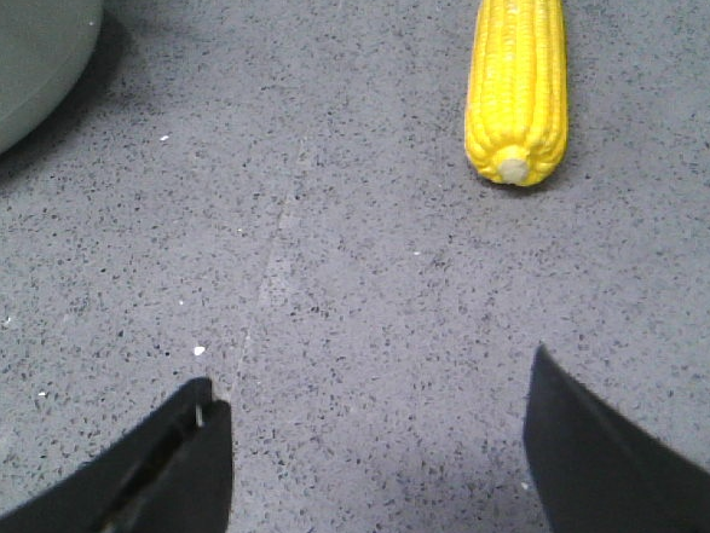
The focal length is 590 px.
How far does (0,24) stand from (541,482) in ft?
0.998

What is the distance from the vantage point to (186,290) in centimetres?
29.3

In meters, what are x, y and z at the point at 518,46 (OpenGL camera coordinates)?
(0.081, 0.109, -0.294)

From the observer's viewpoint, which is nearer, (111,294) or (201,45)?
(111,294)

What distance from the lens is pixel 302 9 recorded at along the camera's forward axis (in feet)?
1.279

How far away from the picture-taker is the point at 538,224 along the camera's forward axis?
298 mm

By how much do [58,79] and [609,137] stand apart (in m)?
0.299

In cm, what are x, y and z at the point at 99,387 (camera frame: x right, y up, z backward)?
(-11.4, -5.4, -27.2)

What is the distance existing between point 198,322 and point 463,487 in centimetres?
14.0

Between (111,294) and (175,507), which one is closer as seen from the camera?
(175,507)

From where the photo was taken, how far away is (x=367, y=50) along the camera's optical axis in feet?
1.206

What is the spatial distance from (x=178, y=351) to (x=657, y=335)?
0.710ft

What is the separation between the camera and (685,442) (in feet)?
0.799

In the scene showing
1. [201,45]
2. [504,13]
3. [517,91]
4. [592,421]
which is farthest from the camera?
[201,45]

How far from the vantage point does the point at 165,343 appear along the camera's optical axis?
28.0cm

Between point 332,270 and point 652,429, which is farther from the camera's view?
point 332,270

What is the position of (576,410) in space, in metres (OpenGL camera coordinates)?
(0.034, -0.022, -0.093)

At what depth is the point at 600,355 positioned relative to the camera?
0.263m

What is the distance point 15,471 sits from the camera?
0.256 m

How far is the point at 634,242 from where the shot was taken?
0.290 m

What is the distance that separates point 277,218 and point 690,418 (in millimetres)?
209

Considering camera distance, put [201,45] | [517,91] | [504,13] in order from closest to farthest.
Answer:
1. [517,91]
2. [504,13]
3. [201,45]

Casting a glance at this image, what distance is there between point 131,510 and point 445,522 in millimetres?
186
